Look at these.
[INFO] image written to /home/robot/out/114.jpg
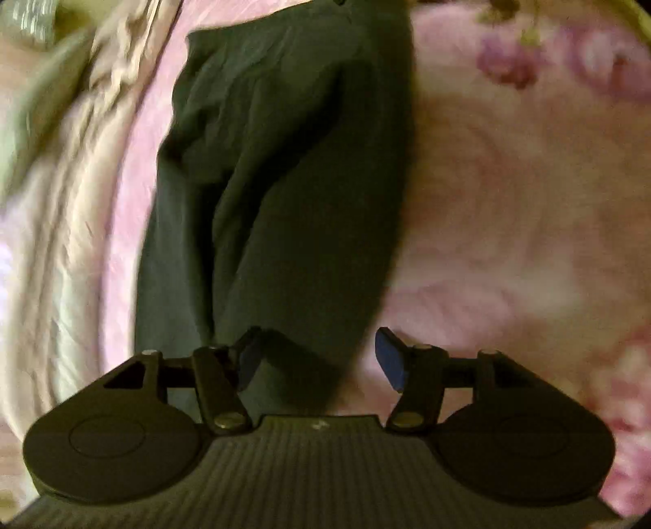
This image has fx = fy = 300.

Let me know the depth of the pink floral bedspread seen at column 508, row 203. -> It's 14.0 centimeters away.
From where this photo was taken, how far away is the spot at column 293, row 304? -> 18.0 centimeters from the camera.
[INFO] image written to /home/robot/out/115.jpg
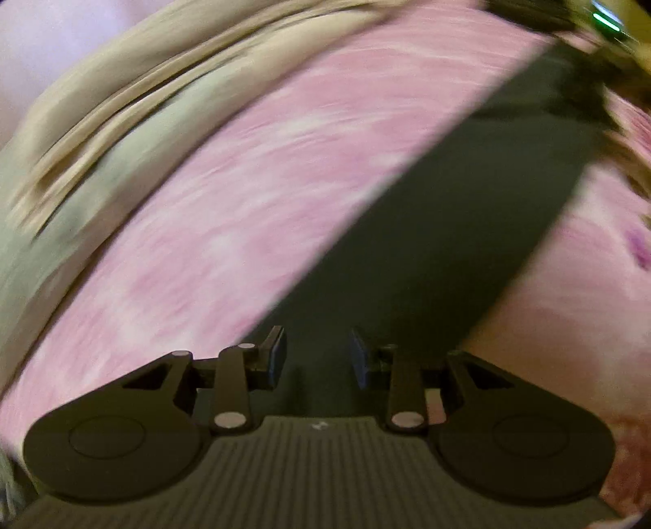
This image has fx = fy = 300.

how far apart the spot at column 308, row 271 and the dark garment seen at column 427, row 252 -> 10.8 centimeters or so.
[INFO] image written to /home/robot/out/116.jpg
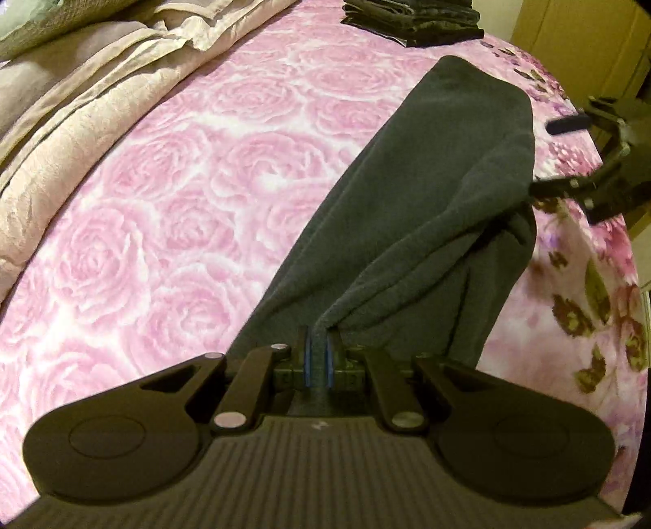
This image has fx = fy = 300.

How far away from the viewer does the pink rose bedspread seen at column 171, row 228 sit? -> The pink rose bedspread seen at column 171, row 228 sits about 26.6 centimeters away.
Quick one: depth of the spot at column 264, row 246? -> 26.2 centimeters or so.
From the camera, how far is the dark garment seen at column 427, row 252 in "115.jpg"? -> Close to 25.8 centimeters.
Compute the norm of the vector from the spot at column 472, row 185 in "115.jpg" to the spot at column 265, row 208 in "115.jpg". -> The distance is about 22.3 centimeters.
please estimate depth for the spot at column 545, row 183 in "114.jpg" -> Somewhere near 13.0 centimeters.
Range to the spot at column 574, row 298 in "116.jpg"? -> I'd estimate 24.2 centimeters.
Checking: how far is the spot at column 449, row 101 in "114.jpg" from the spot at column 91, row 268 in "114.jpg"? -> About 54.2 centimeters apart.
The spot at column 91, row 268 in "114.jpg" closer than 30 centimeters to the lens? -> No.
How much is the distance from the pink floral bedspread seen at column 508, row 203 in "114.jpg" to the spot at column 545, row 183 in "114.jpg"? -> Around 2.7 centimeters, point to point.
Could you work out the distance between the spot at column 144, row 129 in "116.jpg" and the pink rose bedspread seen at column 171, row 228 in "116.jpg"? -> Looks like 20.6 centimeters.
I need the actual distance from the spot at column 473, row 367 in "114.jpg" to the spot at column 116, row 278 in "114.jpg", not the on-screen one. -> Around 45.7 centimeters, point to point.
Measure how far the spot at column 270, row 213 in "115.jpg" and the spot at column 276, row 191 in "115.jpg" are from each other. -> ~2.9 centimeters
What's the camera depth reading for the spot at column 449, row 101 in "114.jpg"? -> 16.5 centimeters from the camera.
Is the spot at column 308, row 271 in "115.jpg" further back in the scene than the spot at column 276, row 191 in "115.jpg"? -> No.
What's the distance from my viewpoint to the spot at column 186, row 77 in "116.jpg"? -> It's about 41.4 centimeters away.
